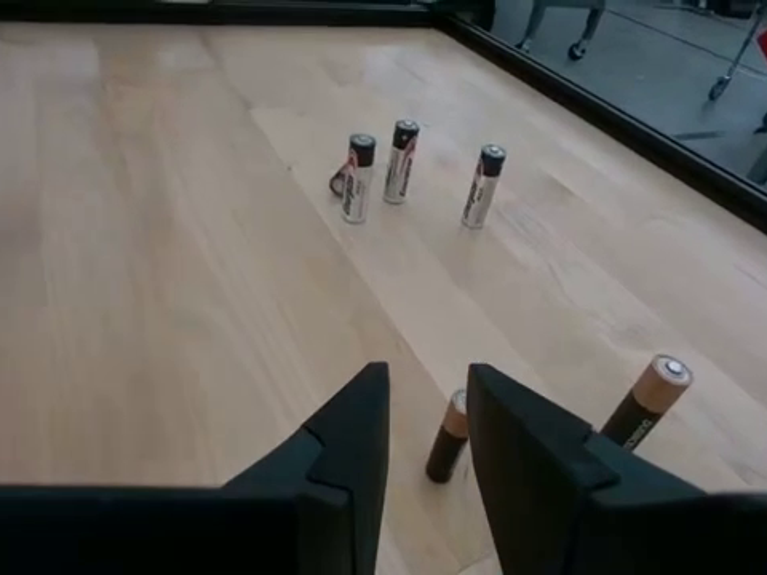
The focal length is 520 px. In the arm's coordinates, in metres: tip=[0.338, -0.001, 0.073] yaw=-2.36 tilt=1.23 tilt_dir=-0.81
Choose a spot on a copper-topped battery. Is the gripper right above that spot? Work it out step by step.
Copper-topped battery: pixel (647, 404)
Where the gripper would land: (394, 551)
Offset right in the picture ≈ 0.085 m
Offset up in the picture ≈ 0.041 m
Picture right, in the arm's axes = (cos(yaw), sin(yaw)) = (cos(-2.36), sin(-2.36)) = (-0.710, -0.704)
Picture up, in the arm's axes = (-sin(yaw), cos(yaw)) = (0.704, -0.710)
Move = offset right × picture right + offset up × picture up = 0.085 × (-0.710, -0.704) + 0.041 × (0.704, -0.710) = (-0.031, -0.089) m
Target = tip + move = (0.338, -0.001) + (-0.031, -0.089) = (0.307, -0.090) m
Distance to move = √((-0.031)² + (-0.089)²) = 0.094 m
Lined up (within 0.02 m)? 0.094 ≥ 0.02, so no
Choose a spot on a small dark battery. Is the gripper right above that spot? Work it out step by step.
Small dark battery: pixel (449, 438)
Where the gripper would land: (394, 551)
Offset right in the picture ≈ 0.015 m
Offset up in the picture ≈ 0.025 m
Picture right, in the arm's axes = (cos(yaw), sin(yaw)) = (cos(-2.36), sin(-2.36)) = (-0.710, -0.704)
Picture up, in the arm's axes = (-sin(yaw), cos(yaw)) = (0.704, -0.710)
Move = offset right × picture right + offset up × picture up = 0.015 × (-0.710, -0.704) + 0.025 × (0.704, -0.710) = (0.007, -0.028) m
Target = tip + move = (0.338, -0.001) + (0.007, -0.028) = (0.345, -0.029) m
Distance to move = √(0.007² + (-0.028)²) = 0.029 m
Lined up (within 0.02 m)? 0.029 ≥ 0.02, so no
